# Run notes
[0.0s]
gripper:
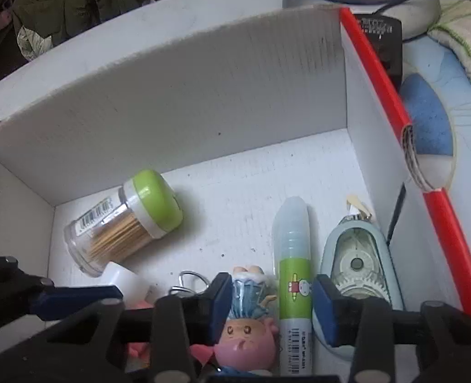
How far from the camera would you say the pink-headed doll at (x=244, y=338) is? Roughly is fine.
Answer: Approx. 17 centimeters.
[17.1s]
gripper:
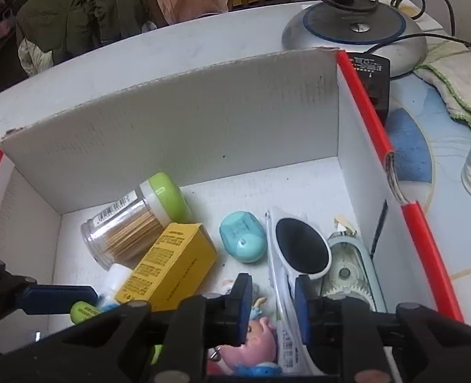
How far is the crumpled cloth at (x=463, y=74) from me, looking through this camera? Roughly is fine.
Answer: Approx. 30 centimeters.
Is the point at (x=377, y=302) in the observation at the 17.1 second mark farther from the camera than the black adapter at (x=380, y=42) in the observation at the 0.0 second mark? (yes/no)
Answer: No.
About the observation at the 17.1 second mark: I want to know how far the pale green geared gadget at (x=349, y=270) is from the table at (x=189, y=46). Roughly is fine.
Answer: Approx. 38 centimeters.
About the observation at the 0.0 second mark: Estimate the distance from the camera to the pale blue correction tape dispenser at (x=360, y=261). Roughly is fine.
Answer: Approx. 18 centimeters.
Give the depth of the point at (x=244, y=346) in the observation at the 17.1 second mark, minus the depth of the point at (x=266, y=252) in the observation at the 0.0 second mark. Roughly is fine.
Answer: -3 centimeters.
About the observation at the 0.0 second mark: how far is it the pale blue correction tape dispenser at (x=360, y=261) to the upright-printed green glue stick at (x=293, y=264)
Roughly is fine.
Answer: Approx. 4 centimeters.
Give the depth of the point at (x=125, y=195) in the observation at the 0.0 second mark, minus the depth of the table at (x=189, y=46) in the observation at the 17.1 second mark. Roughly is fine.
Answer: -23 centimeters.
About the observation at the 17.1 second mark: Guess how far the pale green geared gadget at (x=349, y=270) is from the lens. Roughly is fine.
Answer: Approx. 21 centimeters.
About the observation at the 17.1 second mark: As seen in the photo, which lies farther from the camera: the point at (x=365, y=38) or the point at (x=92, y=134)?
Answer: The point at (x=365, y=38).
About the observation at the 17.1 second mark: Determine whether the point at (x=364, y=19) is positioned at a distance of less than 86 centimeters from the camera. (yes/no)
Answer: Yes.
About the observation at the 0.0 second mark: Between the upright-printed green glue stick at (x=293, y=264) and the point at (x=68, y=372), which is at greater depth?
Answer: The upright-printed green glue stick at (x=293, y=264).
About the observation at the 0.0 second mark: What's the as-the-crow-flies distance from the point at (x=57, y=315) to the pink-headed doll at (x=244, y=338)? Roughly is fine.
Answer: Approx. 10 centimeters.
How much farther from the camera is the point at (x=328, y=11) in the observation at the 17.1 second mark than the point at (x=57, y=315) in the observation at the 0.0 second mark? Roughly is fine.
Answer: 22 centimeters.
